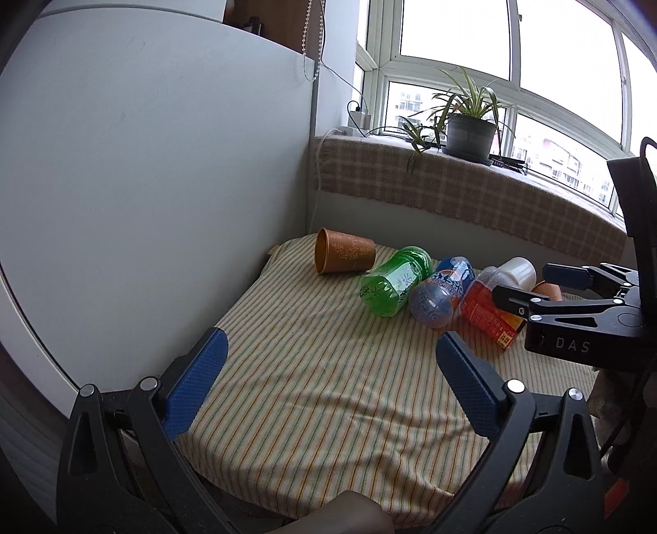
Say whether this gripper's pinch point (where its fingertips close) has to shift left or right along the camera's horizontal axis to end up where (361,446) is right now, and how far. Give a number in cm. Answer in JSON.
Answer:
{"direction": "right", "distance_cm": 2.8}

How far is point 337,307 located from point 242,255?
19.8 cm

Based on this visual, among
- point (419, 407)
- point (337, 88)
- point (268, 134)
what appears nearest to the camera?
point (419, 407)

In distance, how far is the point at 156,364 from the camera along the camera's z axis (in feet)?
0.860

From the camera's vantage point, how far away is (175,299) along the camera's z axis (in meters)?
0.291

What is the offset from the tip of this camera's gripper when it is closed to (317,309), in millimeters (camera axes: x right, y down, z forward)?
(-16, 30, 194)

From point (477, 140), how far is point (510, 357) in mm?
498

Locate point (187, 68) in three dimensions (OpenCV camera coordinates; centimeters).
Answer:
(-16.4, -22.1, 19.5)

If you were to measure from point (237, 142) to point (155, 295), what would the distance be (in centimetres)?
24.4

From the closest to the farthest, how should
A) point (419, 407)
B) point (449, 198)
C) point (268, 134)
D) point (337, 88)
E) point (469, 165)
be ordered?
point (419, 407)
point (268, 134)
point (469, 165)
point (449, 198)
point (337, 88)

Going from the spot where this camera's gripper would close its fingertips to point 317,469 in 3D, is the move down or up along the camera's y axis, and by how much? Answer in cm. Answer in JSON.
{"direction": "down", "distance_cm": 13.2}

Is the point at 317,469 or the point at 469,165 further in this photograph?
the point at 469,165

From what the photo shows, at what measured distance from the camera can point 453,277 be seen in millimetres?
305

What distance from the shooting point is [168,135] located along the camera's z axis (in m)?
0.214

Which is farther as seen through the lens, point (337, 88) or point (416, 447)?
point (337, 88)

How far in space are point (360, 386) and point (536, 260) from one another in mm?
547

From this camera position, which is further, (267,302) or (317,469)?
(267,302)

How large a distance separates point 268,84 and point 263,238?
11.36 inches

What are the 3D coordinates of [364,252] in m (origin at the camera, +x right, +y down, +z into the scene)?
(0.052, -0.012, 0.378)

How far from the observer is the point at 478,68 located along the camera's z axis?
0.794 metres

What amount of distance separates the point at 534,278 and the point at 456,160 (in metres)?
0.288

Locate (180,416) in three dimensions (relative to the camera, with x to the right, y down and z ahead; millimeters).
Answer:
(-49, 52, 61)

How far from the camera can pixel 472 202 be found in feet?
1.579

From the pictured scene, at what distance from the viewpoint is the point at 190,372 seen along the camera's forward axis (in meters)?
0.072

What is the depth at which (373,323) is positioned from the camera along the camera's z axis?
30.7 cm

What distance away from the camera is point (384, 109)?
106.3 centimetres

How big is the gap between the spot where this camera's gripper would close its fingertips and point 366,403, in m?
0.130
